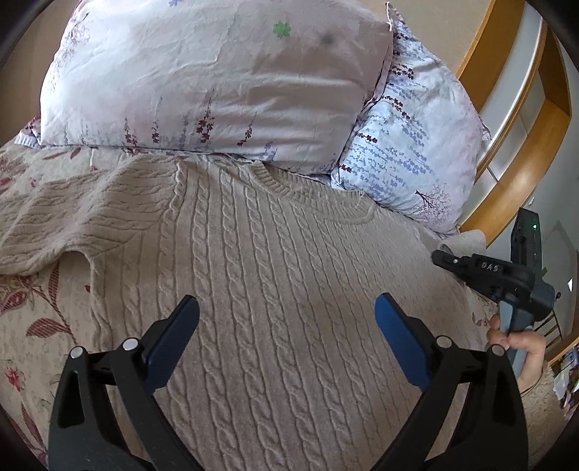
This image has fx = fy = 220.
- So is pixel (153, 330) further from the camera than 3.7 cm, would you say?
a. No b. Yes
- b. Yes
